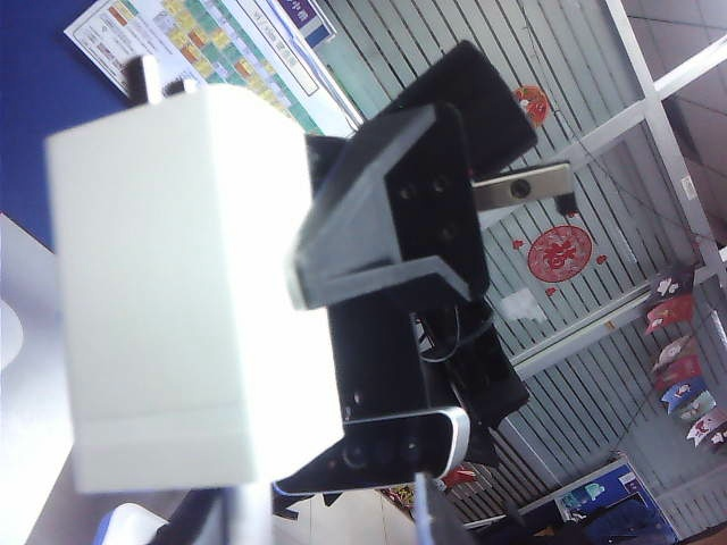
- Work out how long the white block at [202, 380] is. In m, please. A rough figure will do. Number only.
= 0.06
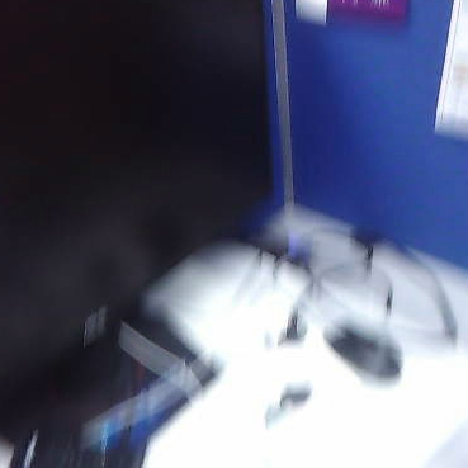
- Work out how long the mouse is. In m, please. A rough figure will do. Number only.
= 0.09
